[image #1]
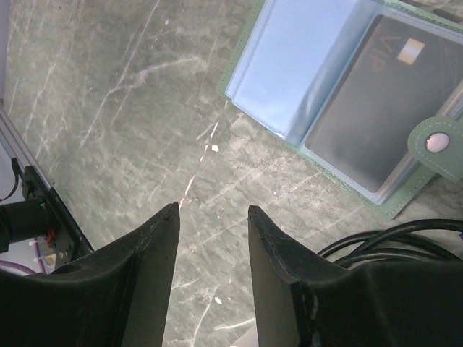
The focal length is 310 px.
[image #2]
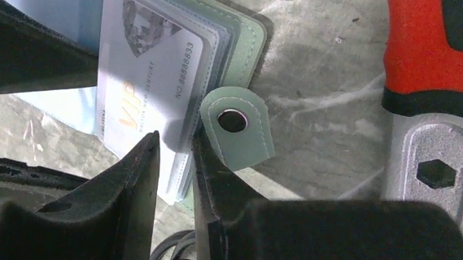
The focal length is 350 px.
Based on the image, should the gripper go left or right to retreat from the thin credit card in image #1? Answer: Left.
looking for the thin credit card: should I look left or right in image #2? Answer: Left.
